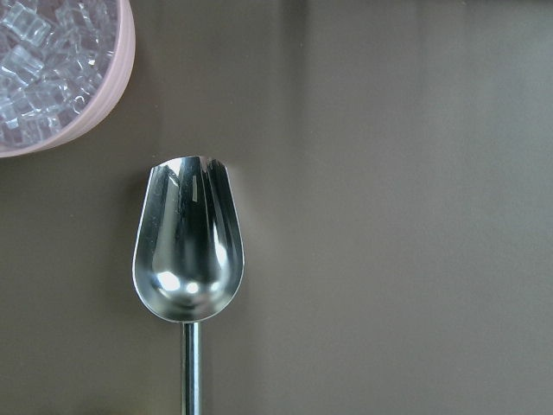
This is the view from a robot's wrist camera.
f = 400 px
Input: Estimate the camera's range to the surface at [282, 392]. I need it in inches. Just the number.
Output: 15.3
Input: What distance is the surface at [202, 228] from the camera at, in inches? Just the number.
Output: 14.3
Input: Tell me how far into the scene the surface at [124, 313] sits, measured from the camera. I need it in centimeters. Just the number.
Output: 39.3
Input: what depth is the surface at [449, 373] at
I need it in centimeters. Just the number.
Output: 38.1
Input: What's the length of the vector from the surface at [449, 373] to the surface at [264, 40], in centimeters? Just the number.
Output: 36.1
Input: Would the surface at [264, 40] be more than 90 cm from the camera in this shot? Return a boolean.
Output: False
